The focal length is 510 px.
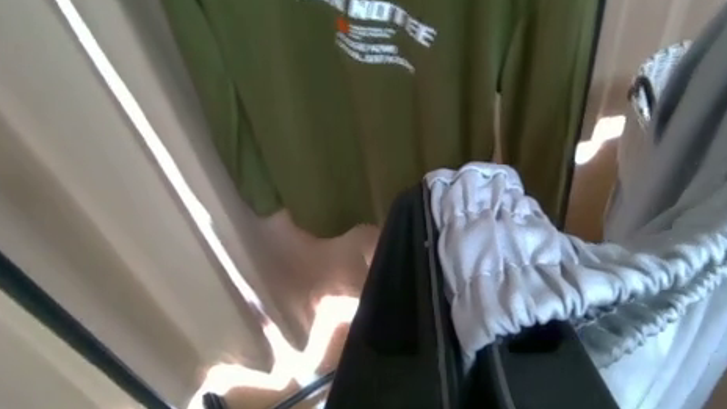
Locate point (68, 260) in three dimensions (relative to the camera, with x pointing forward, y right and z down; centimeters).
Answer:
(73.6, -40.5, 7.8)

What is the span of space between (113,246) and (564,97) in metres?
0.655

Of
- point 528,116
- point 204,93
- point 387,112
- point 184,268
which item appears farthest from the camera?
point 184,268

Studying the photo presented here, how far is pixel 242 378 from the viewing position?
1085mm

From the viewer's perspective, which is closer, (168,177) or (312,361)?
(168,177)

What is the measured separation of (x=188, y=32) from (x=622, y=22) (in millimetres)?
919

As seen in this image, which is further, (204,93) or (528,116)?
(204,93)

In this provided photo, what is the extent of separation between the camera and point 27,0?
0.520 meters

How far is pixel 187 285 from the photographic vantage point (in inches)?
33.76

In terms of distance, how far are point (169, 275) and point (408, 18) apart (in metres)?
0.581

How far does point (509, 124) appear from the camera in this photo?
1.531 feet

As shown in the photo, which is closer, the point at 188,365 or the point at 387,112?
the point at 387,112

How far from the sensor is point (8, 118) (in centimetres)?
60.9

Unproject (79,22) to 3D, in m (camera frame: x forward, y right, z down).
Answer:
(0.540, -0.283, -0.181)

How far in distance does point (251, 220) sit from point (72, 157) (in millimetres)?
265

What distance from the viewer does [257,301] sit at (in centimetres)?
94.2

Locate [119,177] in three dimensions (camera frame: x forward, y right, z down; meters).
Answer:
(0.686, -0.311, -0.034)

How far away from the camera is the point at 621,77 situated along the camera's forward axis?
1.207m

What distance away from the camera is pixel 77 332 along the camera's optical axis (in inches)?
22.33

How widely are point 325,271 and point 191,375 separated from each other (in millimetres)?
333

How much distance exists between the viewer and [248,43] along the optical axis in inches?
22.40

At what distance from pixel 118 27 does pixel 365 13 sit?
0.262 m

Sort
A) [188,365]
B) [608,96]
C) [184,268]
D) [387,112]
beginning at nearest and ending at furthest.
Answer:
[387,112] → [184,268] → [188,365] → [608,96]
